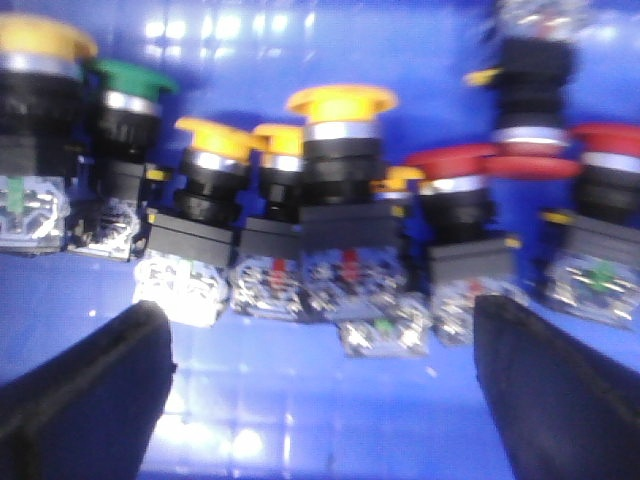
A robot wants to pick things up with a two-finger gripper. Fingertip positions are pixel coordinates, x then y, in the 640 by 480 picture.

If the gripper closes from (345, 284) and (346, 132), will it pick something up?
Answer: No

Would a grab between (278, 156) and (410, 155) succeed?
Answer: Yes

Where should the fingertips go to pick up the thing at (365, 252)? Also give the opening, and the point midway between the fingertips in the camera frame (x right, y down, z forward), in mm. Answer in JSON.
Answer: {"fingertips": [[270, 211], [422, 204]], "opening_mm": 58, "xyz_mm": [10, -4, 186]}

